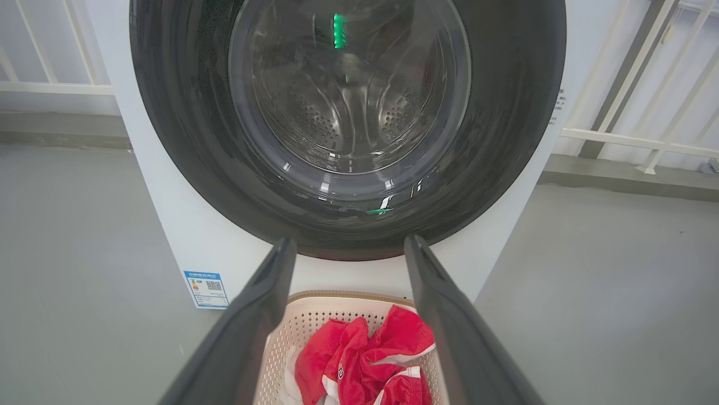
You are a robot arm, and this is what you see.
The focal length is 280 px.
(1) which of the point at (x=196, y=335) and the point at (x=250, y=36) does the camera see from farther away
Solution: The point at (x=196, y=335).
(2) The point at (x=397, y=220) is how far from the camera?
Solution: 43.2 centimeters.
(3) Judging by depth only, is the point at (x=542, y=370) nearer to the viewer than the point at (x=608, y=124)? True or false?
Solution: True.
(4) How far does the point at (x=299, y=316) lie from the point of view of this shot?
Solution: 48.4 centimeters.
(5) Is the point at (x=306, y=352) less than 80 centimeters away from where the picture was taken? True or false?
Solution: True.
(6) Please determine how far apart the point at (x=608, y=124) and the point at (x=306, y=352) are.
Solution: 157.5 centimeters.
